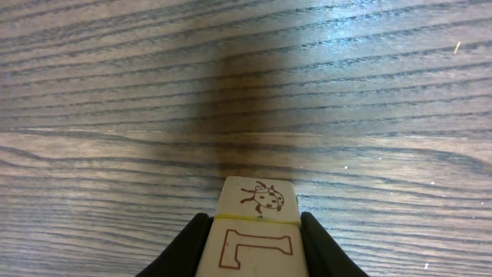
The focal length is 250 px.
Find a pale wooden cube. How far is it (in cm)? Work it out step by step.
Position in the image: (254, 248)
Endpoints: (204, 247), (302, 247)
Size in the image = 302 - 204 = 98 px
Physical size: about 2.9 cm
Depth = focal length * physical size / size in the image = 250 * 2.9 / 98 = 7.4 cm
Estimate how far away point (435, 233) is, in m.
0.113
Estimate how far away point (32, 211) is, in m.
0.129
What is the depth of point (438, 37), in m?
0.091
